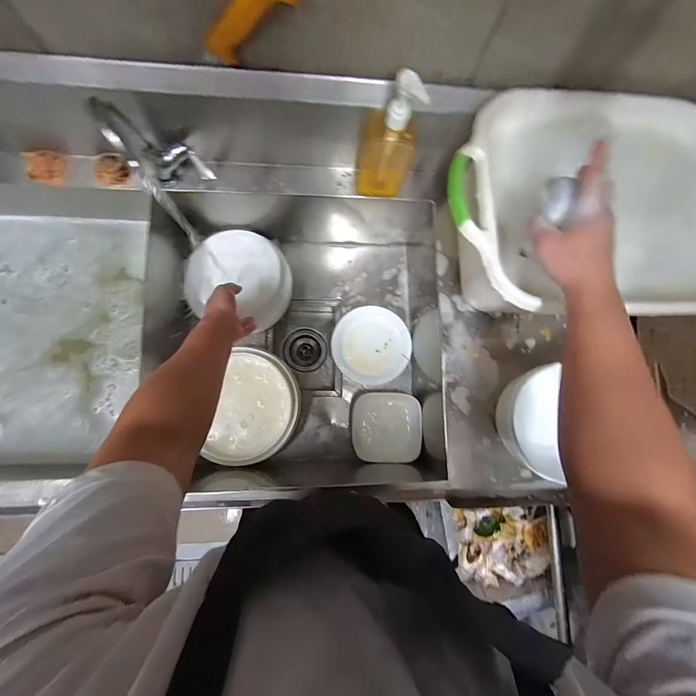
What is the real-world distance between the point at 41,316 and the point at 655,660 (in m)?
0.984

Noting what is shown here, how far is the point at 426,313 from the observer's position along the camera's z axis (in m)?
0.754

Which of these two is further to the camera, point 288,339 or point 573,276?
point 288,339

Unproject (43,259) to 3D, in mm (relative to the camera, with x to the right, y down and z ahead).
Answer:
(-648, -188, 676)

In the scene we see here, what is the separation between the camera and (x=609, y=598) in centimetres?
25.0

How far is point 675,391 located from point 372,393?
0.588 metres

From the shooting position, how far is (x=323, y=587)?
0.740ft

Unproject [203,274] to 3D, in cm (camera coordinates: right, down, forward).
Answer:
(-32.1, -16.4, 70.7)

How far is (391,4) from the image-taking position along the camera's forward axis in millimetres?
391

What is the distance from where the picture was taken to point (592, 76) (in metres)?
0.508

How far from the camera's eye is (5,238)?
2.234ft

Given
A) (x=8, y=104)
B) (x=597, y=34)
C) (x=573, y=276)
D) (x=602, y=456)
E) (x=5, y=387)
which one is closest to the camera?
(x=602, y=456)

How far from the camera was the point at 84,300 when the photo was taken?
2.211 feet

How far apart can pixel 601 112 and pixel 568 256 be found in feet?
1.233

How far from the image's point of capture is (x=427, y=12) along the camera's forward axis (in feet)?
1.304

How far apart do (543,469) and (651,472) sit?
243 mm

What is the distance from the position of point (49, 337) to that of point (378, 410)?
0.713 metres

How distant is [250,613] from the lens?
0.628ft

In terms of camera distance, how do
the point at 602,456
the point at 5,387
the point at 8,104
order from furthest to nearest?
1. the point at 5,387
2. the point at 8,104
3. the point at 602,456

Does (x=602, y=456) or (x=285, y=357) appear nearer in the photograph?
(x=602, y=456)

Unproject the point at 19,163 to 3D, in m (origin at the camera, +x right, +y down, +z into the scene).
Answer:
(-0.636, -0.356, 0.615)

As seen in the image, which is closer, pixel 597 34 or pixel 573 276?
pixel 573 276

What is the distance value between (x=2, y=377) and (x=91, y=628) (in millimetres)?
746
